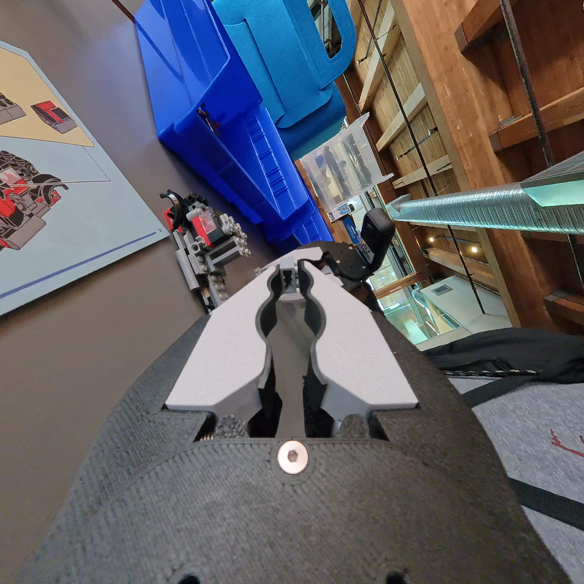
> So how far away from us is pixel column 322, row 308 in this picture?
Roughly 9.7 centimetres.
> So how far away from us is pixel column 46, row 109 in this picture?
Roughly 14.2 centimetres.
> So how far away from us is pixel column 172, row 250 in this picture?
Roughly 19.0 centimetres.
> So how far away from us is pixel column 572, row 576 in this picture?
Roughly 15.4 centimetres.
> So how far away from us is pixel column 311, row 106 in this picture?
Roughly 54.5 centimetres.
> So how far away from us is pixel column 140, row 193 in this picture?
Roughly 18.7 centimetres.
